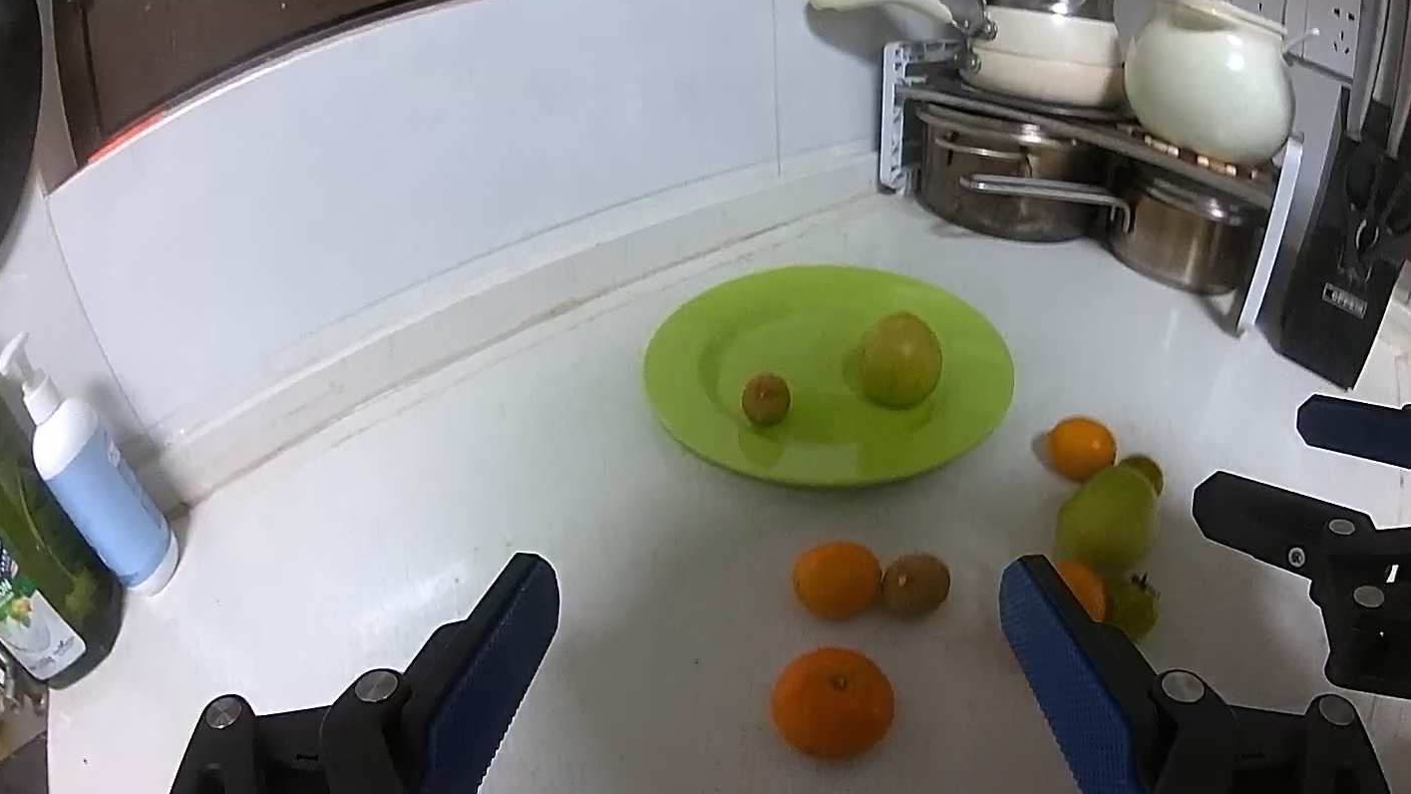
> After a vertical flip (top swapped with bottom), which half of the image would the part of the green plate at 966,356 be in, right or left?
right
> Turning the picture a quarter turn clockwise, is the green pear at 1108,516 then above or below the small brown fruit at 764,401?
below
